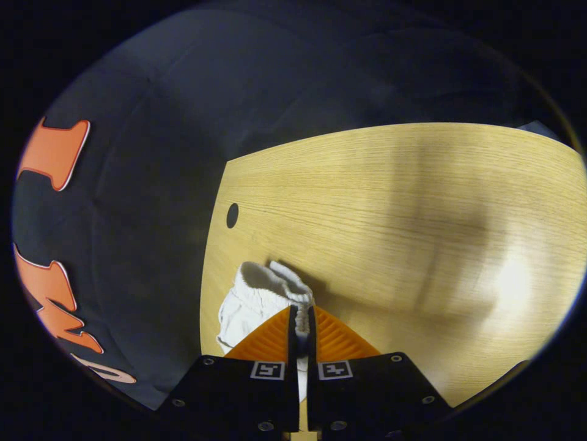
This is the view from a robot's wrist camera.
In this image, the point at <208, 217> is behind the point at <395, 286> by roughly 36 centimeters.
Given the point at <299, 259> and the point at <420, 301>, the farther one from the lens is the point at <299, 259>.
Between the point at <420, 301> and the point at <299, 259>, the distance is 14 centimeters.
